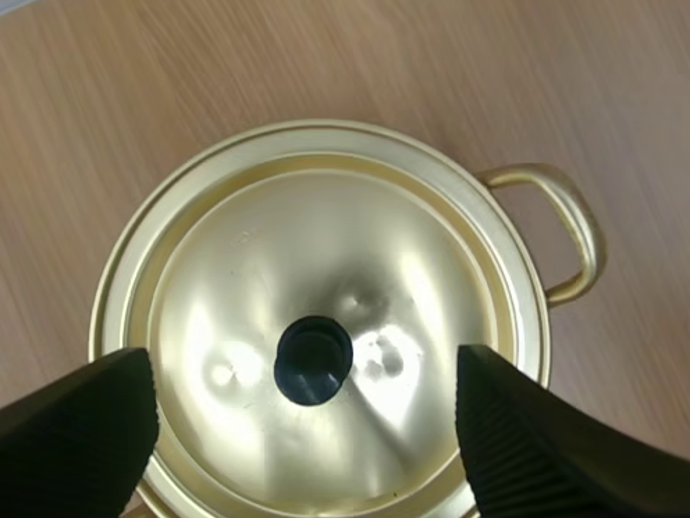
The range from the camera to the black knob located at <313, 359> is 7 in.
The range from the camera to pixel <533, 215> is 10 in.
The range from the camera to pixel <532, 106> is 10 in.
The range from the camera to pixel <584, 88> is 10 in.
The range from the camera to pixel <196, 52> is 10 in.
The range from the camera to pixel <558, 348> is 11 in.
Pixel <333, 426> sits 8 in from the camera.
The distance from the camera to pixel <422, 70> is 10 in.
